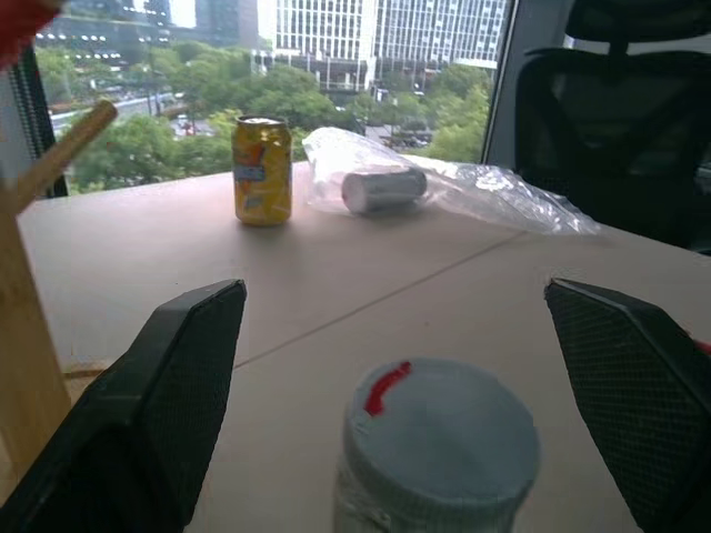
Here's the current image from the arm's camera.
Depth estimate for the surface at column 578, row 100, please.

That's 103.9 centimeters.

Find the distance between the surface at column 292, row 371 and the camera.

The surface at column 292, row 371 sits about 29.8 centimeters away.

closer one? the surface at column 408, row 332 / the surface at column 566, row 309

The surface at column 566, row 309 is nearer.

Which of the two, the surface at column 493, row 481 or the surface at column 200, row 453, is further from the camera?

The surface at column 493, row 481 lies farther out.

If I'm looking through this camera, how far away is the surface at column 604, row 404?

I'd say 8.0 centimeters.

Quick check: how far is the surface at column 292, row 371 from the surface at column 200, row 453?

About 22.9 centimeters, straight-line.

